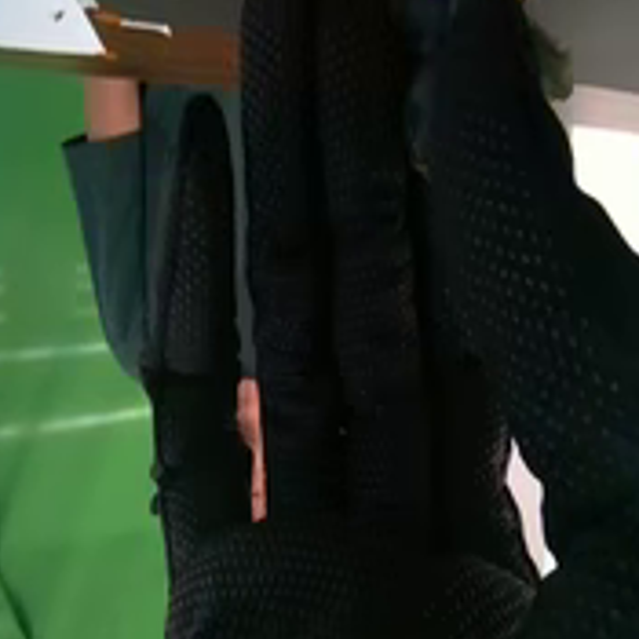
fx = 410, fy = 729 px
How far away does the point at (x=63, y=356) sit from the point where this was shot?
A) 61.3 cm B) 228.4 cm C) 118.4 cm D) 31.8 cm
C
Please determine how far apart the point at (x=31, y=396) and the point at (x=140, y=96) are.
A) 76.0 cm B) 506.1 cm C) 269.0 cm D) 143.0 cm
A
how much deeper in the frame is the point at (x=31, y=396) than the point at (x=74, y=23)
A) 93.6 cm B) 143.8 cm
A
Distance of the point at (x=122, y=439) from the lens?
A) 375.2 cm B) 217.7 cm C) 126.3 cm D) 73.3 cm
C
